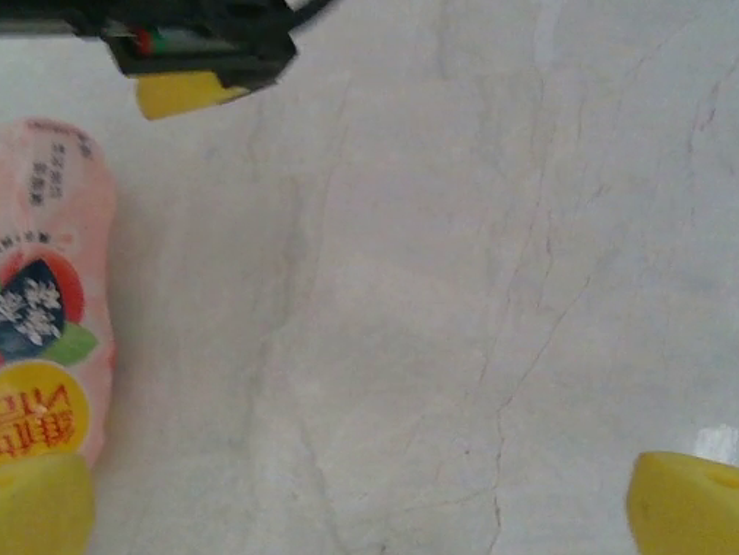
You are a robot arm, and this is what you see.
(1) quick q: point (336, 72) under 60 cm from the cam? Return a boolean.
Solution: True
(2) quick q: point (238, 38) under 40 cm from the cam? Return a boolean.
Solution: True
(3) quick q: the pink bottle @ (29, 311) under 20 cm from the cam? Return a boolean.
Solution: False
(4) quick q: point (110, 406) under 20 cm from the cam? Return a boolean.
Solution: False
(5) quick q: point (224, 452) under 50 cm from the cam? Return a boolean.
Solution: True
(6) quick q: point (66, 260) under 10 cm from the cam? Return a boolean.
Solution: False
